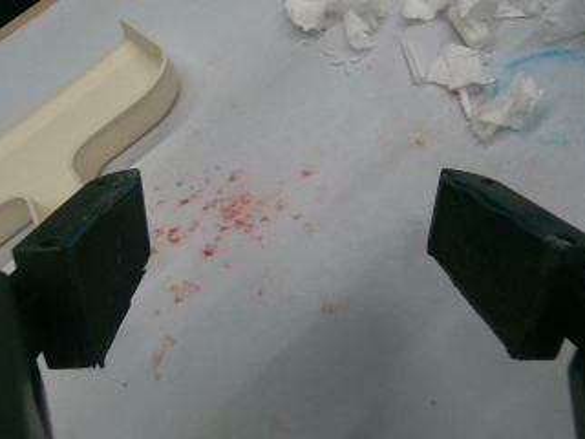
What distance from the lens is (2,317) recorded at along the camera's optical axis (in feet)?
0.193

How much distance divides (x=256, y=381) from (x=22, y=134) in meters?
0.217

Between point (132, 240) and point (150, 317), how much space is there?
0.200 ft

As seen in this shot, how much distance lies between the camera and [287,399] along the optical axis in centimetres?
11.9

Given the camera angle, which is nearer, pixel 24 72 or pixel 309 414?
pixel 309 414

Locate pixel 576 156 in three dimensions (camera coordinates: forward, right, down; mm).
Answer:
(138, 95, -21)

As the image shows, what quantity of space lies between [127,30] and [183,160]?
120 mm

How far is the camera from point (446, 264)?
98 millimetres

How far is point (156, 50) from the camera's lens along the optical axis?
8.53 inches

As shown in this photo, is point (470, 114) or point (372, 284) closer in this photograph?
point (372, 284)

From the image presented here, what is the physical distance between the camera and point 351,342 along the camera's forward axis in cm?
12.3

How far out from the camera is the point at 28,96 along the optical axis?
263mm

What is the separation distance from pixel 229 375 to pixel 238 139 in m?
0.105

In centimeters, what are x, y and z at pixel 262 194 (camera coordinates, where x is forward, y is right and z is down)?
(16.3, -1.3, -1.0)

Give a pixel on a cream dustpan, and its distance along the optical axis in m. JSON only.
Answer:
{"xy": [19, 172], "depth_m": 0.215}

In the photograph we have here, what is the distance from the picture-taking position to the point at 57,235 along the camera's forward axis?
71 mm

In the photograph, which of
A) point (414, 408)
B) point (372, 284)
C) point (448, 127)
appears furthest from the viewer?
point (448, 127)

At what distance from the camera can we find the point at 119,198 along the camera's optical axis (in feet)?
0.291
